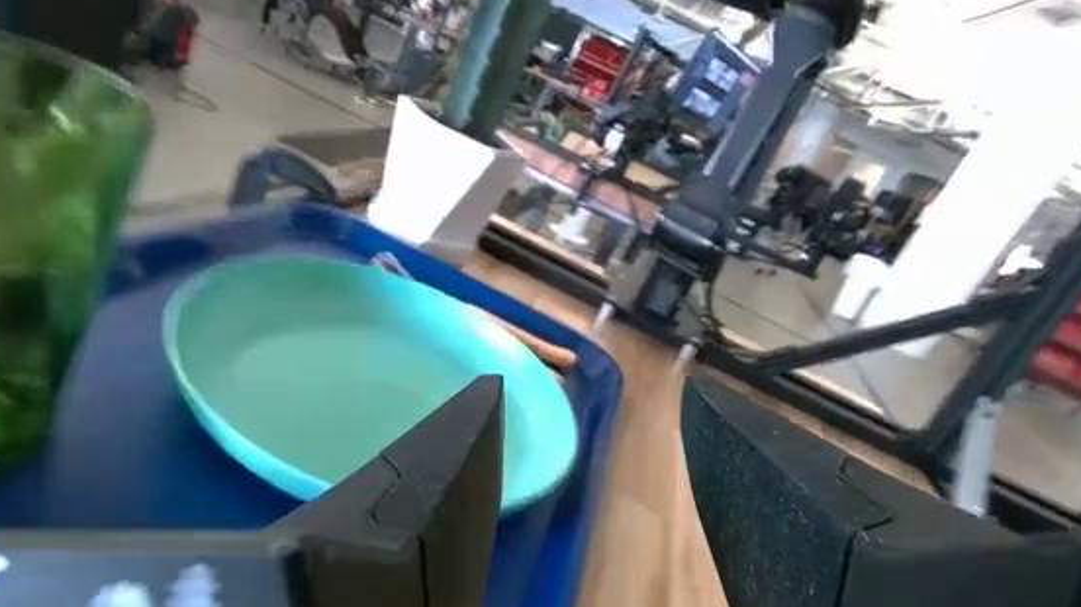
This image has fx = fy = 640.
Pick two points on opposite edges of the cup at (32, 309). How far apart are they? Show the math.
Actual size ~ 17.5 cm
Edge pixels: (32, 42), (32, 455)
Apparent size = 455 - 42 = 413 px
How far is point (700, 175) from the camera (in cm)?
73.1
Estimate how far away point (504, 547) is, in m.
0.350
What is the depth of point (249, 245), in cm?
54.0
